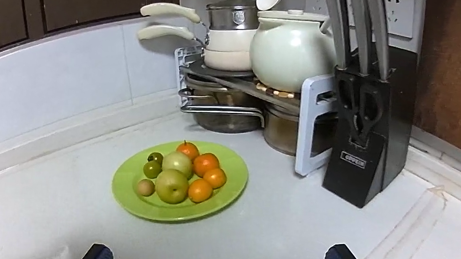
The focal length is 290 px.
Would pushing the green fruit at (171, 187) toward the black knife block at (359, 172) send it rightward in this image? yes
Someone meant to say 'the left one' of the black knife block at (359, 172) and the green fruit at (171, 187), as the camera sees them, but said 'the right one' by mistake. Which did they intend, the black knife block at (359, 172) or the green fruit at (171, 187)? the green fruit
